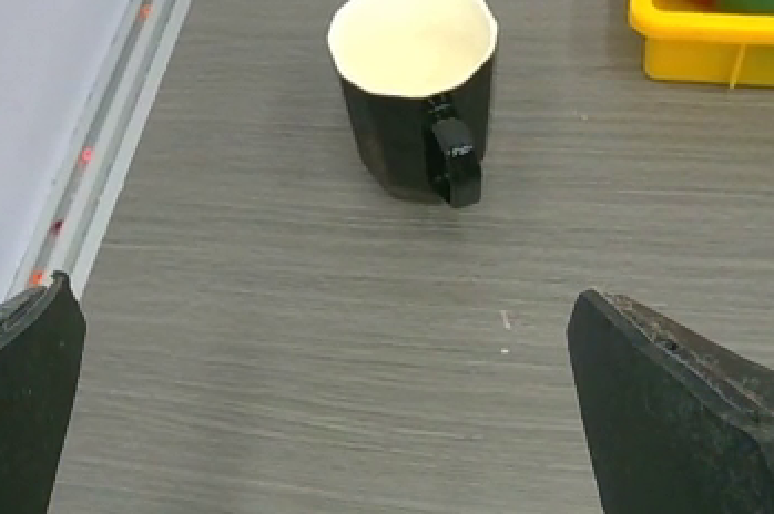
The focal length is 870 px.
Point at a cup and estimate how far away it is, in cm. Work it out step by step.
Pixel: (415, 36)
Edge pixels: (339, 81), (489, 95)
Span in pixels = √((489 - 339)² + (95 - 81)²) = 151 px
True span ≈ 7.4 cm
Distance from the camera = focal length · true span / span in pixels = 870 · 7.4 / 151 = 42.6 cm
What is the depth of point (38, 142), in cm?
59.0
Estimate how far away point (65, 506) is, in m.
0.433
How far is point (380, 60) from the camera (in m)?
0.454
